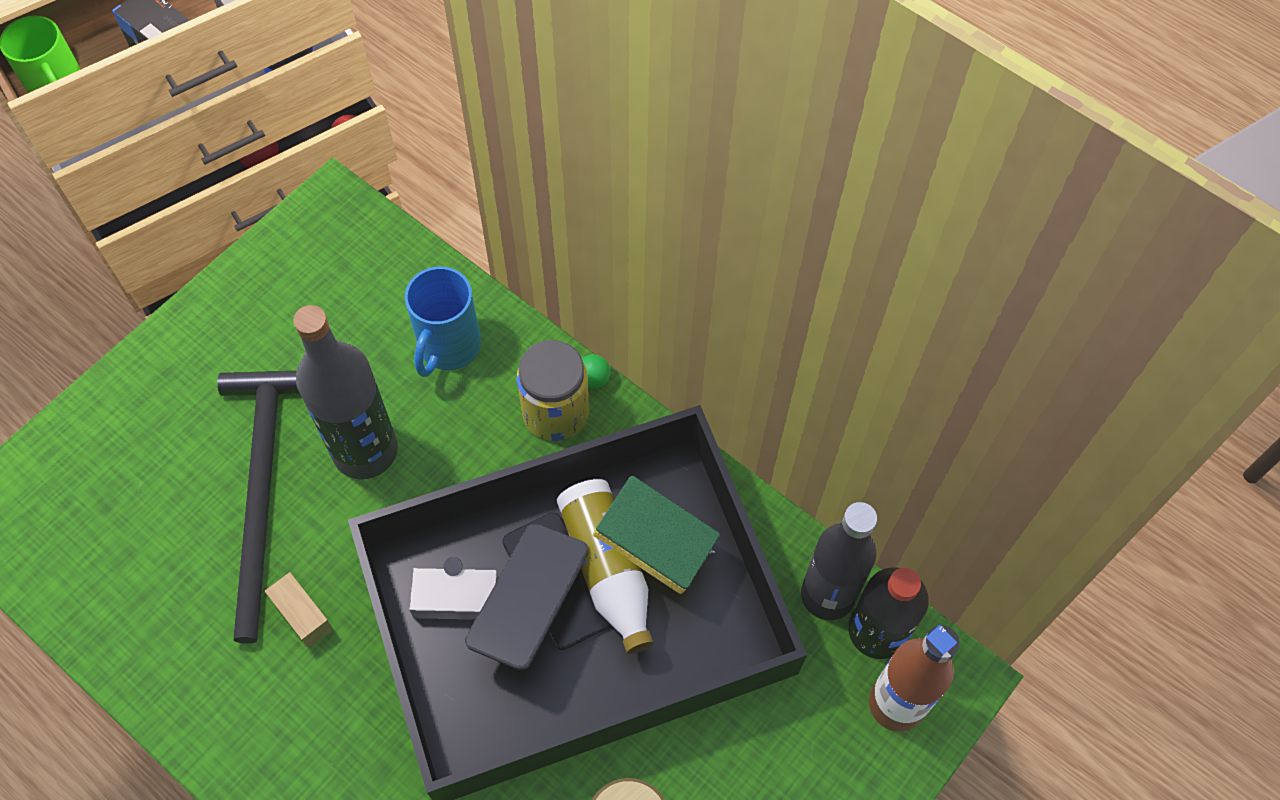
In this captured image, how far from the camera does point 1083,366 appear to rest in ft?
4.552

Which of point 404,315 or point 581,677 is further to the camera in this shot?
point 404,315

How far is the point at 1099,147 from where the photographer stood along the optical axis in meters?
1.149

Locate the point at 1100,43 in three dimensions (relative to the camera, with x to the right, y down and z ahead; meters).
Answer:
(0.960, -0.743, 2.840)

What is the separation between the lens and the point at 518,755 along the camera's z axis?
1.334 metres

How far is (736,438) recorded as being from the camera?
2.138 metres

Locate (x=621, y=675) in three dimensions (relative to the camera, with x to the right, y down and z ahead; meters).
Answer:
(-0.020, 0.292, 1.443)

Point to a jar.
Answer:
(553, 390)

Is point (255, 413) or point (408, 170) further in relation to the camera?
point (408, 170)

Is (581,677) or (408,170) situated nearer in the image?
(581,677)

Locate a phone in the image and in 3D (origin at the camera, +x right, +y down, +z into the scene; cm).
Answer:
(527, 596), at (-11.7, 20.4, 141.3)

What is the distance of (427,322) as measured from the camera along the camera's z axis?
1506mm

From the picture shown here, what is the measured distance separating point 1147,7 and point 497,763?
230.1cm

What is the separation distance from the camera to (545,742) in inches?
52.76

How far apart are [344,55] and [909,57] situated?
112.3cm

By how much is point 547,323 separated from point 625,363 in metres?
0.598

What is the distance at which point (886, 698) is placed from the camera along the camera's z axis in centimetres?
135.7

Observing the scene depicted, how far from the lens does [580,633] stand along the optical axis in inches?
57.26

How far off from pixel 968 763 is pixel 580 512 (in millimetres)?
1043
